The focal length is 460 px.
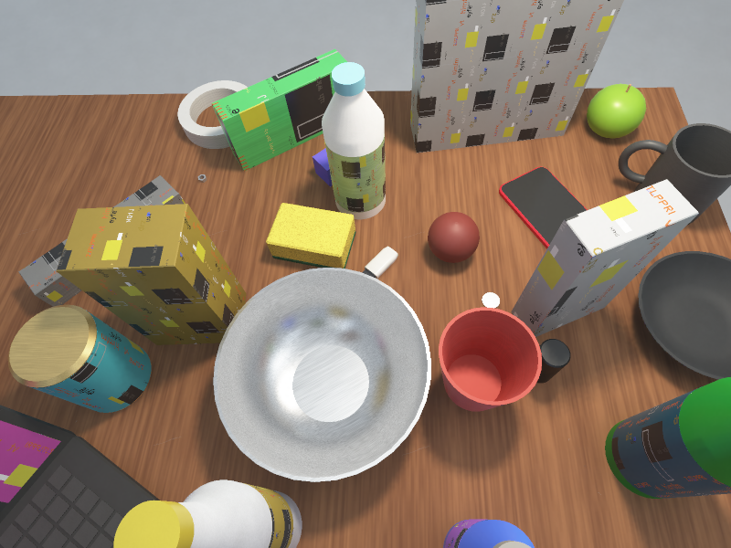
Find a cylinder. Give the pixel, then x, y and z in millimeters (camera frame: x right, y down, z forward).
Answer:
(553,358), at (169, 76, 412)

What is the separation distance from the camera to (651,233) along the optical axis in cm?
33.5

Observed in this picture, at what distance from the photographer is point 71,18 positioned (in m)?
1.97

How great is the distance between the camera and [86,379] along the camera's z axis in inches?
15.45

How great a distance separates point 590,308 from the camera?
467mm

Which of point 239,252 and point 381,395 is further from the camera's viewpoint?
point 239,252

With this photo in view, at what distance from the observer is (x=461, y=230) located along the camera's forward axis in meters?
0.48

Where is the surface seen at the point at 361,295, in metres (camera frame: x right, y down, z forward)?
(-0.004, 0.022, 0.468)

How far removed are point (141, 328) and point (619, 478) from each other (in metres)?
0.47

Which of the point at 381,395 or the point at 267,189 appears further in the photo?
the point at 267,189

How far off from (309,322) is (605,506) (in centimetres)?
32.2

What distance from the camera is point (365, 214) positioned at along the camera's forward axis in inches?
21.82

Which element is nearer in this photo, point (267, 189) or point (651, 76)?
point (267, 189)

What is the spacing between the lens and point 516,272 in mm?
517

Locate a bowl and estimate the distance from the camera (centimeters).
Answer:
[322, 374], 46.9 centimeters

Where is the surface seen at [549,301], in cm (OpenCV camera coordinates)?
(16.4, 2.5, 40.7)

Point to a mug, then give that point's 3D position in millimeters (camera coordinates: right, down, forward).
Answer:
(698, 152), at (379, -138, 520)

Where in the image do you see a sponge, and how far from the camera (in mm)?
[312, 236], 511 mm

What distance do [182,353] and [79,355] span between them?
0.398 feet

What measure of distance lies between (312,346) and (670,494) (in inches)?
13.26

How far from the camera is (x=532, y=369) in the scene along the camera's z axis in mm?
387
